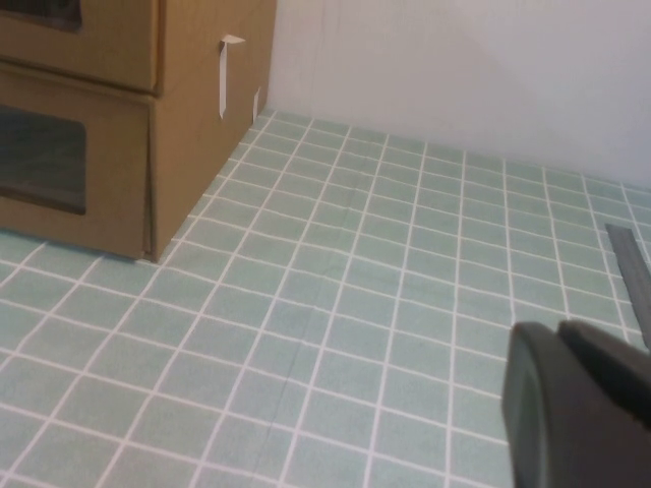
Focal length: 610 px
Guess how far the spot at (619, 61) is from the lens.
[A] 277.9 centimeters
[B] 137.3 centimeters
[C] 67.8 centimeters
C

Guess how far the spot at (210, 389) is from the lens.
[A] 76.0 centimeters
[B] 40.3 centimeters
B

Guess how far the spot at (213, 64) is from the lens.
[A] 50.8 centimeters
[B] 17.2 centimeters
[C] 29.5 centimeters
A

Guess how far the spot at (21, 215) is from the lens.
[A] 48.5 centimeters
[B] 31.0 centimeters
A

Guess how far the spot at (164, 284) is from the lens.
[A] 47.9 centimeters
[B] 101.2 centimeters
A

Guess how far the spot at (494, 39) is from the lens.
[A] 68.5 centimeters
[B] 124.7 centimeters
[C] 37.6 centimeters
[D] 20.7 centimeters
A

